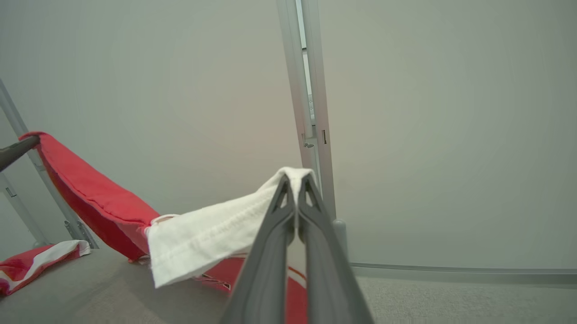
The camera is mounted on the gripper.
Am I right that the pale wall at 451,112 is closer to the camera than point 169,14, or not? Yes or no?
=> yes
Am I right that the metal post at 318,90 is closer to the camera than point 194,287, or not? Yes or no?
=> no
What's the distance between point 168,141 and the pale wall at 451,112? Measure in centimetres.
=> ~60.8 centimetres
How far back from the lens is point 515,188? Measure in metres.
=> ~0.383 metres
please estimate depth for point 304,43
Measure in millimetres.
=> ~398 millimetres
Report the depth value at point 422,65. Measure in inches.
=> ~14.1 inches
